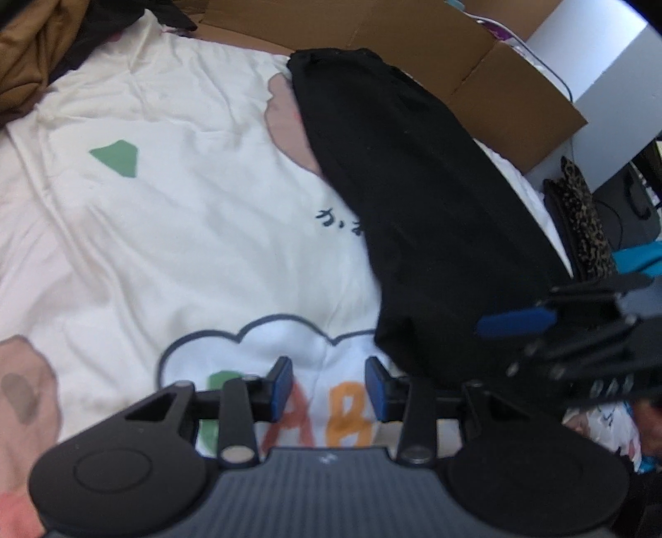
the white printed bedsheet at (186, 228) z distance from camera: 18.0 cm
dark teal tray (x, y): Can't see any dark teal tray
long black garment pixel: (435, 215)
